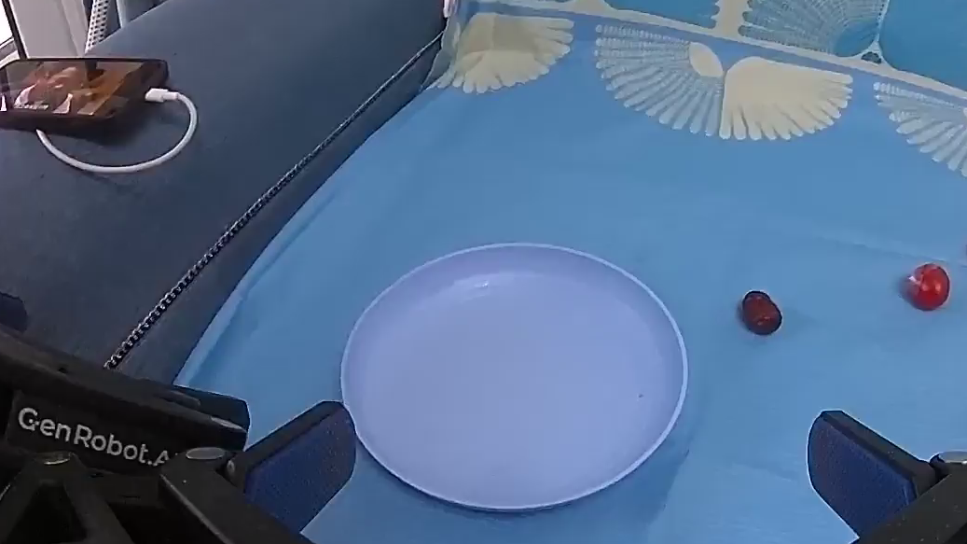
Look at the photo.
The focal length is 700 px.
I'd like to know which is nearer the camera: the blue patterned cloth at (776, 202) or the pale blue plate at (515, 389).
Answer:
pale blue plate
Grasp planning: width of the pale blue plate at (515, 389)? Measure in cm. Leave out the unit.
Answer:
19.6
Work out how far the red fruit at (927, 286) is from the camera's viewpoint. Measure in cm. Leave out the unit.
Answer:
43.8
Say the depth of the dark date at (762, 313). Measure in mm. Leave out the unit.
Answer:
432
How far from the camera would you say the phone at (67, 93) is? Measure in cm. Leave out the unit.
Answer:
34.6
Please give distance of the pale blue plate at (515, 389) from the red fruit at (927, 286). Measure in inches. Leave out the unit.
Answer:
11.2
